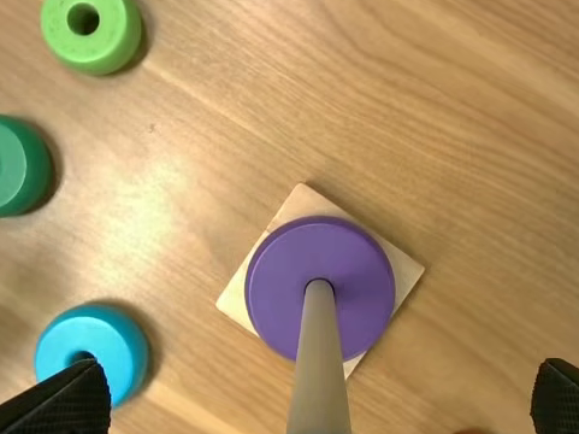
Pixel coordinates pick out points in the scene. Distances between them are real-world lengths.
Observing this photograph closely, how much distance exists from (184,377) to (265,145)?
14.7cm

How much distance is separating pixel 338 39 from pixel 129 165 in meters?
0.142

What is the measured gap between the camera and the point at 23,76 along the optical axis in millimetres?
281

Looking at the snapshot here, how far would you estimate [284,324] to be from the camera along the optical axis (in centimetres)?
23.7

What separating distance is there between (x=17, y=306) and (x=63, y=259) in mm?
41

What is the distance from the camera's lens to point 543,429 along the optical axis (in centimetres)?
8.8

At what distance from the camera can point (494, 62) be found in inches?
10.25

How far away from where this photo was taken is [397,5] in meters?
0.263

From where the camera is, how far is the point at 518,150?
0.860 feet

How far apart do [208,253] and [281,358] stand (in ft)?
0.247

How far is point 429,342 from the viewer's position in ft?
0.892

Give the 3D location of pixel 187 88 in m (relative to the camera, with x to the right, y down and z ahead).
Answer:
(-0.059, -0.075, 0.275)

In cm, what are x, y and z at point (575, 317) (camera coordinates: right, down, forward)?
(16.9, 6.0, 26.5)

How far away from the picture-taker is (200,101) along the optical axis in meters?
0.274

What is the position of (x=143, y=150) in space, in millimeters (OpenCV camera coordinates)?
(-85, -39, 278)

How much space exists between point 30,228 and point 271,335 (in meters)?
0.162

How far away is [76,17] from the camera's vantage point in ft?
0.856

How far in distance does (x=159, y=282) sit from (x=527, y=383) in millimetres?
227
